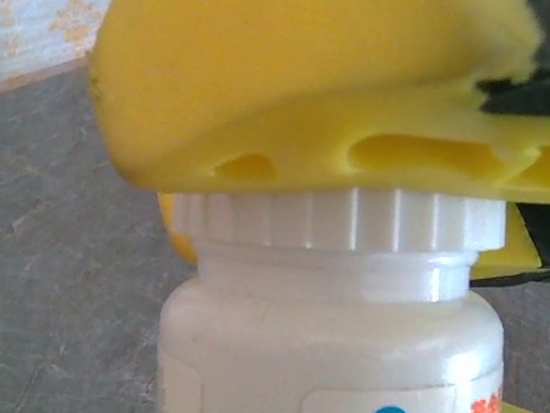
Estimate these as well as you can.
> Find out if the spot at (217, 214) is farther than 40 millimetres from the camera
yes
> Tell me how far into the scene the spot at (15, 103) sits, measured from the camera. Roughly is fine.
It's 535 millimetres away.
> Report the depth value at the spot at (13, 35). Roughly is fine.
Estimated at 550 millimetres.
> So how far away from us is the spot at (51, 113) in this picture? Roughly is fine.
That's 535 millimetres.
